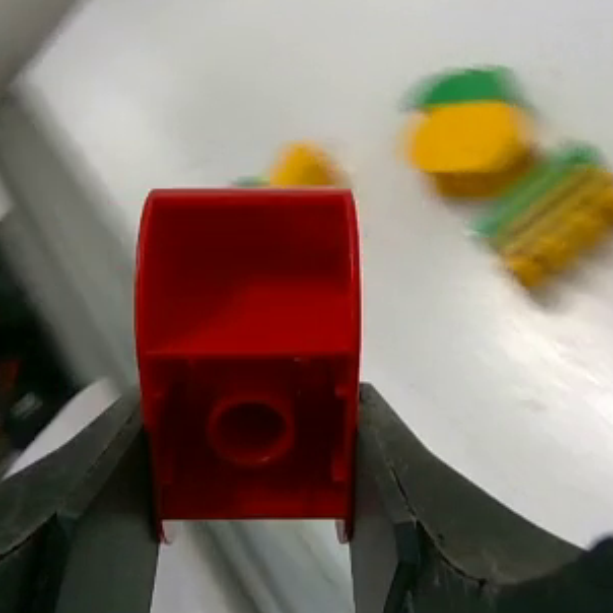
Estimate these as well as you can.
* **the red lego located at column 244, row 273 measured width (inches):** 1.3
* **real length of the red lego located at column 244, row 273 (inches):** 2.1
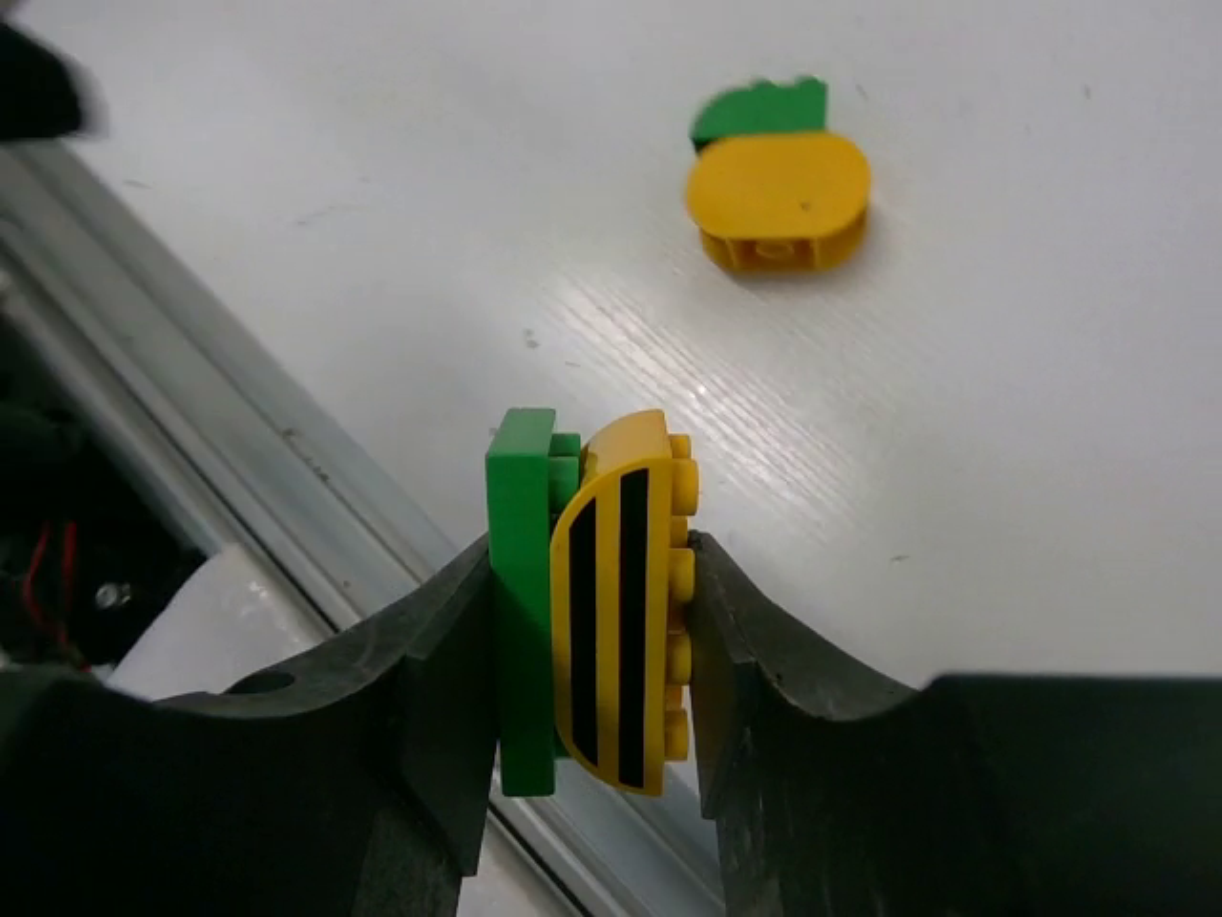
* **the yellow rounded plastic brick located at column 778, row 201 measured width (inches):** 2.4
